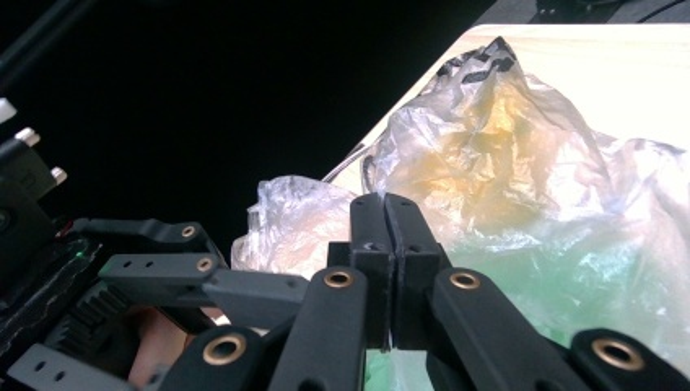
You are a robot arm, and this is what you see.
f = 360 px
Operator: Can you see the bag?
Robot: yes
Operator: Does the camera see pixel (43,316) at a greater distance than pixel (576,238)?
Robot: no
